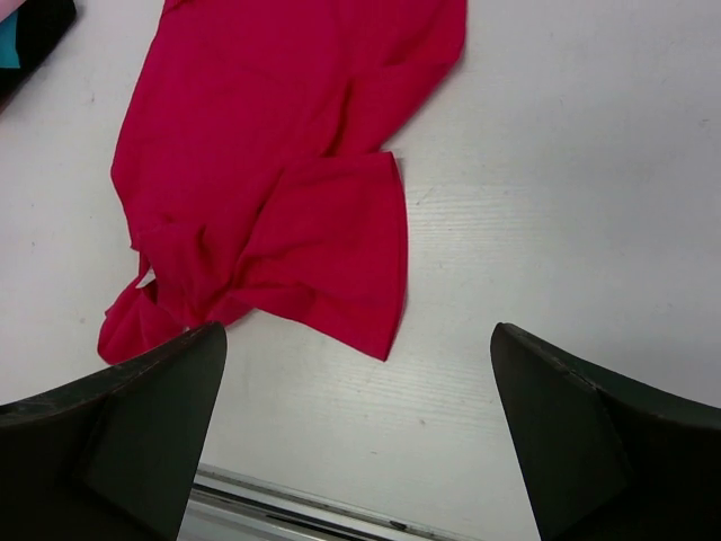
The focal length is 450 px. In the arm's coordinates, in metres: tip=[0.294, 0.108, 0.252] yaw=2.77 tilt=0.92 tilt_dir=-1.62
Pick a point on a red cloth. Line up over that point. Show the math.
Red cloth: pixel (259, 191)
Where the gripper would land: (465, 288)
Offset right in the image ≈ -0.198 m
Offset up in the image ≈ 0.091 m
Image right, in the arm's axes = (cos(yaw), sin(yaw)) = (cos(2.77), sin(2.77)) = (-0.932, 0.363)
Image up, in the arm's axes = (-sin(yaw), cos(yaw)) = (-0.363, -0.932)
Move = offset right × image right + offset up × image up = -0.198 × (-0.932, 0.363) + 0.091 × (-0.363, -0.932) = (0.152, -0.157) m
Goal = tip + move = (0.294, 0.108) + (0.152, -0.157) = (0.446, -0.049) m
Distance to move = √(0.152² + (-0.157)²) = 0.219 m
Lined up already (within 0.02 m)? 0.219 ≥ 0.02, so no
